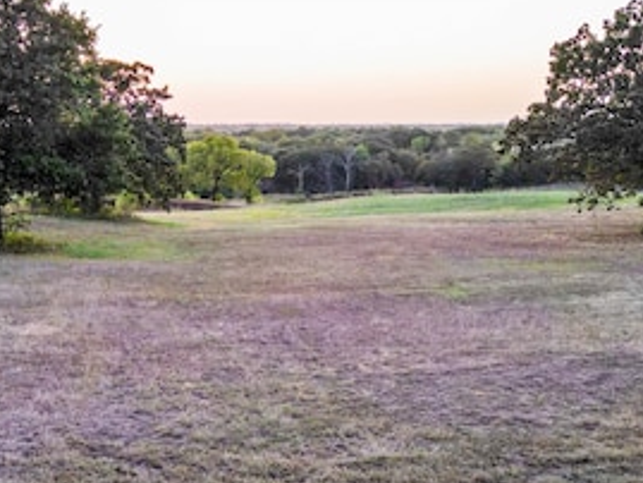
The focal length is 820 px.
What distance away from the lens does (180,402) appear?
17.6 feet

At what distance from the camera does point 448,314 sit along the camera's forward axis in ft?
30.1

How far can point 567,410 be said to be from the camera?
5430 mm

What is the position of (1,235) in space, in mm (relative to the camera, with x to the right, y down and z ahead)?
(-7196, -135, 17563)

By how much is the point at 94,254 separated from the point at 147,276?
4945mm

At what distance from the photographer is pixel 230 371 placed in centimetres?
630

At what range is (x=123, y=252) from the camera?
1772 cm

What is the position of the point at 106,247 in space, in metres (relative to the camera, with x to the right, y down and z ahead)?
(-5.04, 0.15, 18.58)

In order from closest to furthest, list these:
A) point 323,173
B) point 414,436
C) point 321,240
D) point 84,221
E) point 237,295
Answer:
1. point 414,436
2. point 237,295
3. point 321,240
4. point 84,221
5. point 323,173

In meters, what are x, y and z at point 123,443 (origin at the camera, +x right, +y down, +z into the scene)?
(-1.13, 1.15, 4.49)

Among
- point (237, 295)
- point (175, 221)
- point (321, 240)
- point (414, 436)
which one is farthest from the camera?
point (175, 221)

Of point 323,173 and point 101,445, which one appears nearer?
point 101,445

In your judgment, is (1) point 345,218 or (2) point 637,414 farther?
(1) point 345,218

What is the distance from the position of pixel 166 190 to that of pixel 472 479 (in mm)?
27702

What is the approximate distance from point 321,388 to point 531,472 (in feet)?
6.28

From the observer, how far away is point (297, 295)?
1069 cm

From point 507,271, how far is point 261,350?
23.6ft

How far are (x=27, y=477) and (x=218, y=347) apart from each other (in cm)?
333

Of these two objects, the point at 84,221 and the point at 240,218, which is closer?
the point at 84,221

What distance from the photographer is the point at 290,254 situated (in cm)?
1668

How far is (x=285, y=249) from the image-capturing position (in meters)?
17.9

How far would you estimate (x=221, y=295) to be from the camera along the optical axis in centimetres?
1062

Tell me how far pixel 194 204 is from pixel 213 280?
1544 inches
